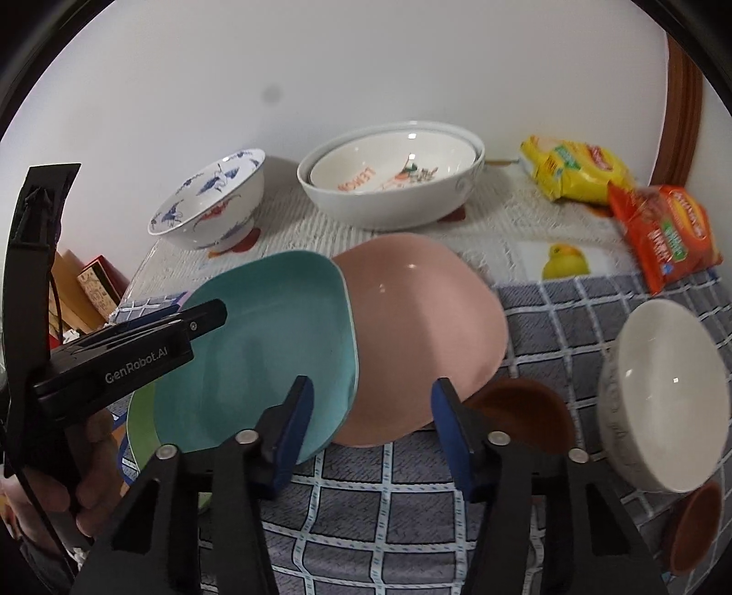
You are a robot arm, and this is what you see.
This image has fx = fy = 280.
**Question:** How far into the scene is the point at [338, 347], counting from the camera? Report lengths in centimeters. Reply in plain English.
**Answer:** In this image, the depth of the point at [338, 347] is roughly 15.6 cm.

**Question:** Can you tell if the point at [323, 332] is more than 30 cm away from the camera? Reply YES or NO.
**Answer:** NO

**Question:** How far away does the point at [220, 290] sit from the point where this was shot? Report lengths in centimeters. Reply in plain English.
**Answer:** From the lens, the point at [220, 290] is about 18.9 cm away.

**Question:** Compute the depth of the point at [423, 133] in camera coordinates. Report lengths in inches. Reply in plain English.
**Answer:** The depth of the point at [423, 133] is 11.8 in.

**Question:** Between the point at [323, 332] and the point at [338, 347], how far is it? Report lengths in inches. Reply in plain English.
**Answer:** The point at [323, 332] lies at a distance from the point at [338, 347] of about 0.7 in.

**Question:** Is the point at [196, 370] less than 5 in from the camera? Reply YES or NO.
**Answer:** NO

